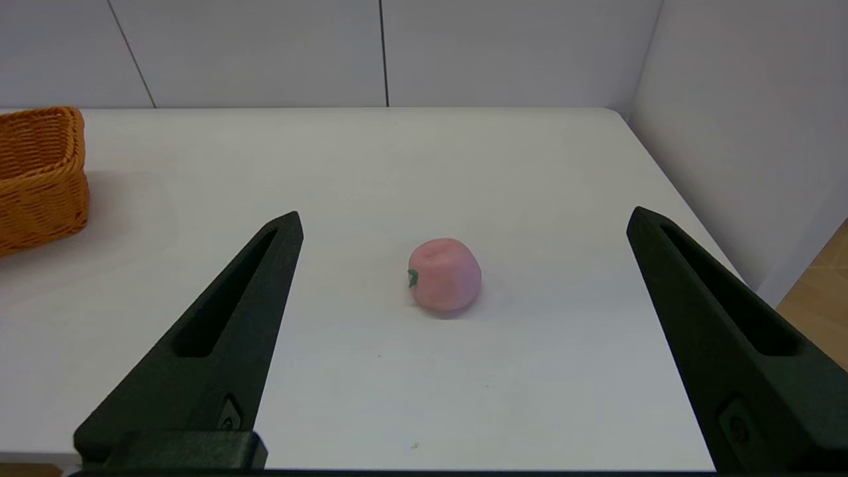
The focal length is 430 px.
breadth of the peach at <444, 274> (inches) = 2
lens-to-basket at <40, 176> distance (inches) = 16
